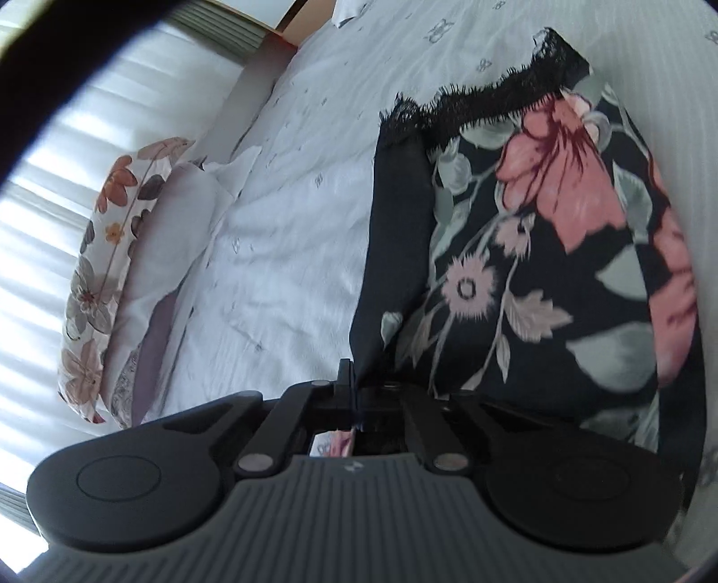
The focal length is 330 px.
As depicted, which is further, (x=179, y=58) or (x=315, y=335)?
(x=179, y=58)

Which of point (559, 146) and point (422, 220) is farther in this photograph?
point (422, 220)

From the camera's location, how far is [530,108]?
0.12 m

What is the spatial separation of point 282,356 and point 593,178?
0.22m

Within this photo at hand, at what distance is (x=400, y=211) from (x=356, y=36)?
43.2 cm

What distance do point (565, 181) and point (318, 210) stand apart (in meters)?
0.21

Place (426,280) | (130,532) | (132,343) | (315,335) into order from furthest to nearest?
(132,343) > (315,335) > (426,280) > (130,532)

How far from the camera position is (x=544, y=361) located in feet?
0.29

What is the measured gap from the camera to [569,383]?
0.08 meters

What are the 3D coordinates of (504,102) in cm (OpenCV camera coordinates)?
(7.2, -9.0, 13.4)

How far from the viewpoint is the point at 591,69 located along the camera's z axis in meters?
0.09

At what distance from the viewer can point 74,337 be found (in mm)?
550

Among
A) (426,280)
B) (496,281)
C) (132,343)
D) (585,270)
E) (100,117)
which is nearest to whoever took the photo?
(585,270)

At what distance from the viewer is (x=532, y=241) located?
0.346ft

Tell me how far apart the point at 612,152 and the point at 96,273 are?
80.9 cm

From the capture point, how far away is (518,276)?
0.11 meters

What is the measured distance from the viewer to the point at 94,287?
1.852ft

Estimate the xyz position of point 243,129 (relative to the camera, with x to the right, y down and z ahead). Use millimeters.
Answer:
(-417, -588, 1094)

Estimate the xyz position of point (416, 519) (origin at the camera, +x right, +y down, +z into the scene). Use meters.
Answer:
(0.009, 0.036, 0.042)

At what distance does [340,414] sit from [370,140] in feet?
0.71

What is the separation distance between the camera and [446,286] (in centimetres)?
13.4

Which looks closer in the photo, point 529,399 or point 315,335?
point 529,399

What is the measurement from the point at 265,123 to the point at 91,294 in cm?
60.6
